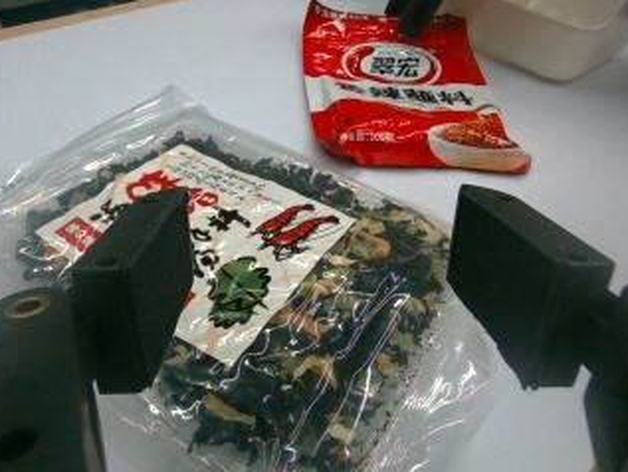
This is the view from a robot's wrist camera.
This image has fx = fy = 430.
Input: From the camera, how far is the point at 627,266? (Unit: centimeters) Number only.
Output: 24.9
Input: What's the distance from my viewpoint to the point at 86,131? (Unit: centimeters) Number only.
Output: 28.3
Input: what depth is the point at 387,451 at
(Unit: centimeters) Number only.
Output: 15.5
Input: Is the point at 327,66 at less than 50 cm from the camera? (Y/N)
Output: Y
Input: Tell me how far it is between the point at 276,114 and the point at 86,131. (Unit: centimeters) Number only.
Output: 13.4
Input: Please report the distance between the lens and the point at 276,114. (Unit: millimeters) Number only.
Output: 324
